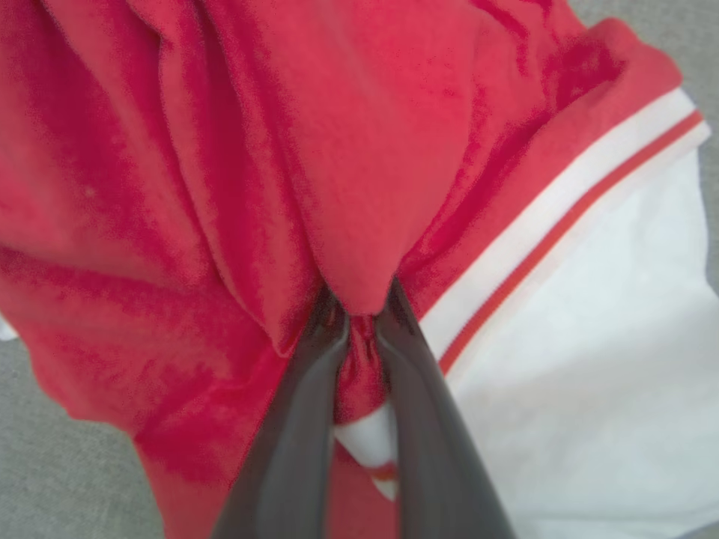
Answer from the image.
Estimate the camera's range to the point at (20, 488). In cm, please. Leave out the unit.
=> 11.1
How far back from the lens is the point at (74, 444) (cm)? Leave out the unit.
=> 11.1
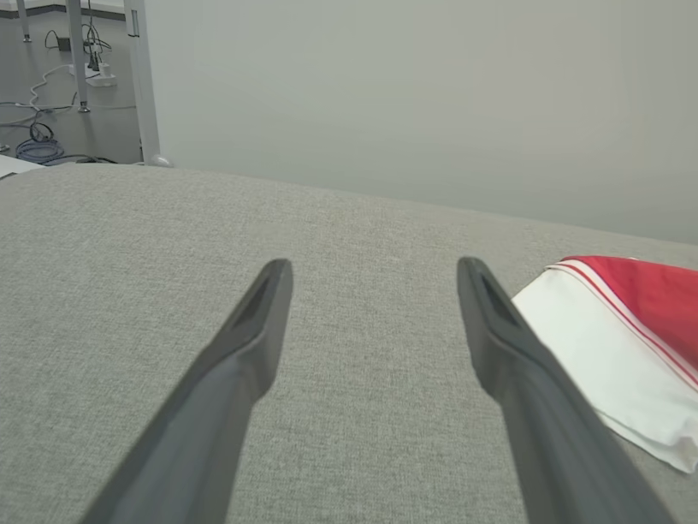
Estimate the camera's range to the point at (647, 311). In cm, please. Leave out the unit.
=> 27.8
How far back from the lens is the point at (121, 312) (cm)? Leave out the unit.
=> 24.7
